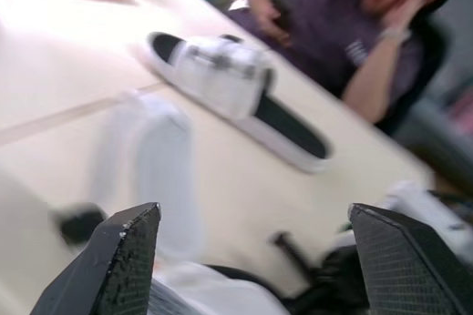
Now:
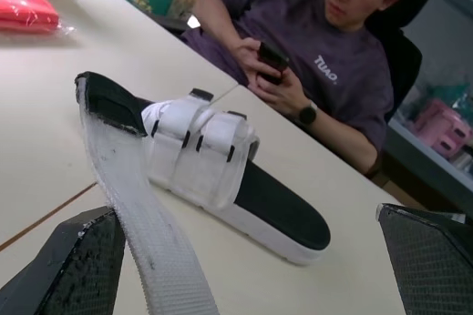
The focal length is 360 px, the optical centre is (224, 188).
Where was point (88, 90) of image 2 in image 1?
moved
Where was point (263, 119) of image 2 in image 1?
[288, 77]
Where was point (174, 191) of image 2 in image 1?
[206, 102]
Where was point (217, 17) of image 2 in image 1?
out of view
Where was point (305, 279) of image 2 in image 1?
[307, 183]
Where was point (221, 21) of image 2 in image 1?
[258, 1]
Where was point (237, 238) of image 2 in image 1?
[253, 144]
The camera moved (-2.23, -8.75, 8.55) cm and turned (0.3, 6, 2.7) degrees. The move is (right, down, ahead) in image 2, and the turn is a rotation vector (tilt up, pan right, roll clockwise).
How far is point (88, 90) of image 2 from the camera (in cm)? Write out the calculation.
Same point in image 1: it moved, so can't triangulate
Depth ≈ 11.3 cm
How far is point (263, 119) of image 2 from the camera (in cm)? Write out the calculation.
Same point in image 1: (288, 77)
Lens distortion: small
With the camera's turn undone = (288, 77) rotated by (-0.3, -6, -2.7) degrees = (244, 78)
Shift in y = 78 - 119 = -41 px
Pixels from centre = 78 - 188 = -110 px
Depth = (focal length * move down - pixels from centre * move ahead) / shift = (360 * (-8.75) - (-110) * 8.55) / (-41) = (-3150 - (-940.5)) / (-41) = -2209.5 / (-41) = 53.9 cm
